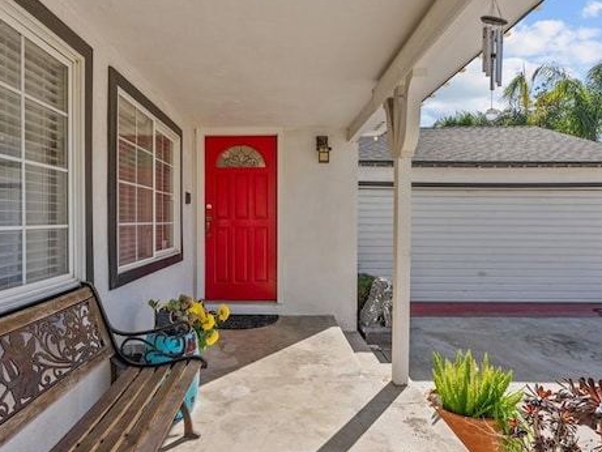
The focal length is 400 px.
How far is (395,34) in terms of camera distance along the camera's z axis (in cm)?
248

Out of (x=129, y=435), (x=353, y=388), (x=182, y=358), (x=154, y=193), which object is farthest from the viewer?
(x=154, y=193)

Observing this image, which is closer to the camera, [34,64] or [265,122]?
[34,64]

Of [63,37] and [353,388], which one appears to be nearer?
[63,37]

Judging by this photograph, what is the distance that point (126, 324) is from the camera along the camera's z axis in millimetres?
2850

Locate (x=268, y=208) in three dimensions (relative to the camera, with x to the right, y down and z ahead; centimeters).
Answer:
(-43, -23, 511)

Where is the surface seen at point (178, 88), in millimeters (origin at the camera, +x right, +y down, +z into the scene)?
(-1090, -1216, 3472)

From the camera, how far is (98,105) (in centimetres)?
241

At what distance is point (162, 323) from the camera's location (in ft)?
9.39

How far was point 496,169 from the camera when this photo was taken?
292 inches

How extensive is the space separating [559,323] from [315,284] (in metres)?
3.84

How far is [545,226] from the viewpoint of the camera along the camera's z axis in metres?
7.45

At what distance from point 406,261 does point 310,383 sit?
1.18 m

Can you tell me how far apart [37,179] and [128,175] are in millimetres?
1109

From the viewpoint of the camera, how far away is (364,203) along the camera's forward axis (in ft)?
23.7

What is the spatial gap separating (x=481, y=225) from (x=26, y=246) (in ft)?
23.6

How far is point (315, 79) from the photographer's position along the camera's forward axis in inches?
128

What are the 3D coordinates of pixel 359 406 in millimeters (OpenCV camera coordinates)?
(383, 1204, 2721)

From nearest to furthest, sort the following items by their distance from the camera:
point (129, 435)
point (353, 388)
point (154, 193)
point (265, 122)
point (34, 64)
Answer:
point (129, 435) → point (34, 64) → point (353, 388) → point (154, 193) → point (265, 122)

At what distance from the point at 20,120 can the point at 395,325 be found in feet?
9.11

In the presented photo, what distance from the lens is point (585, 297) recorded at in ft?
24.4

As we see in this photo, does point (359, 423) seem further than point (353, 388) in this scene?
No

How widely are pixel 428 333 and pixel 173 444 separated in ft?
13.4
